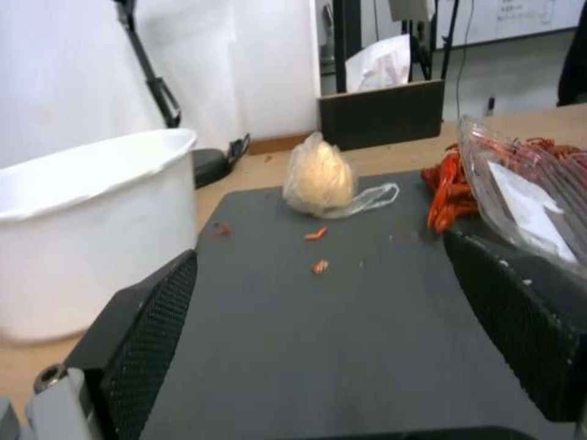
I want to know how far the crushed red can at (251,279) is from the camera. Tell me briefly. I can't spot any crushed red can.
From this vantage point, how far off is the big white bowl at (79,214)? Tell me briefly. 211 millimeters.
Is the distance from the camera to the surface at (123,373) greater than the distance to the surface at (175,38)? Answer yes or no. No
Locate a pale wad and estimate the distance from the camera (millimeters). (320,176), 341 millimeters
